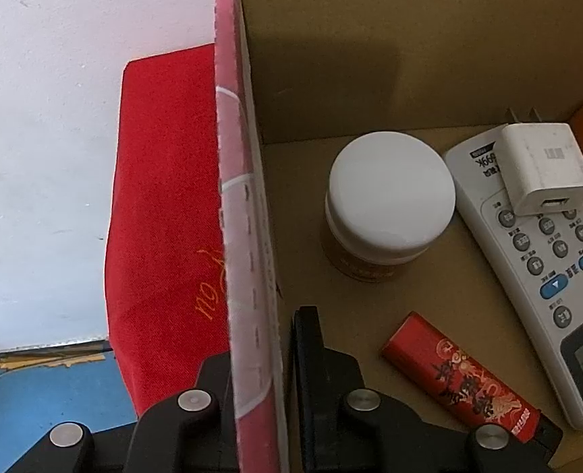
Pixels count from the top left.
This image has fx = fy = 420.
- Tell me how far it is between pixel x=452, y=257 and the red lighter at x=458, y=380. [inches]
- 2.1 inches
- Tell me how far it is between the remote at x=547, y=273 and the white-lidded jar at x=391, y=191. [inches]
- 3.4 inches
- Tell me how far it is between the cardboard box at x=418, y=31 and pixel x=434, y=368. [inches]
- 5.4 inches
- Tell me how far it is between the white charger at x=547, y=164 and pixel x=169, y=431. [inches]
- 6.4 inches
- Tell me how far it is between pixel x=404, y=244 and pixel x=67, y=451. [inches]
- 4.3 inches
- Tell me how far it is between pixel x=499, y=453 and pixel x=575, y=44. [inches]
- 7.7 inches
